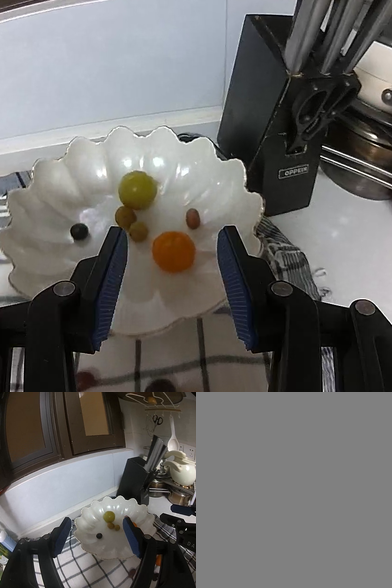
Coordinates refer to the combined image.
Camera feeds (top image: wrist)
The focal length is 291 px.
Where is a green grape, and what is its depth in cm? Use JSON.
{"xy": [138, 188], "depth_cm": 34.8}
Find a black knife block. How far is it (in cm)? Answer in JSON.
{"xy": [281, 133], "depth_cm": 29.6}
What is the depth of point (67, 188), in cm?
36.7
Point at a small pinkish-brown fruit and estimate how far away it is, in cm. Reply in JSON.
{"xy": [193, 217], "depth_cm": 33.6}
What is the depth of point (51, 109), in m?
0.411
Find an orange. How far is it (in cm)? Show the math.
Location: (174, 251)
Opposite edges: (151, 252), (196, 252)
Size in pixels = 196 - 151 = 45 px
Real size ≈ 4.5 cm
Depth = focal length * real size / size in pixels = 291 * 4.5 / 45 = 29.1 cm
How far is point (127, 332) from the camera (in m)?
0.185
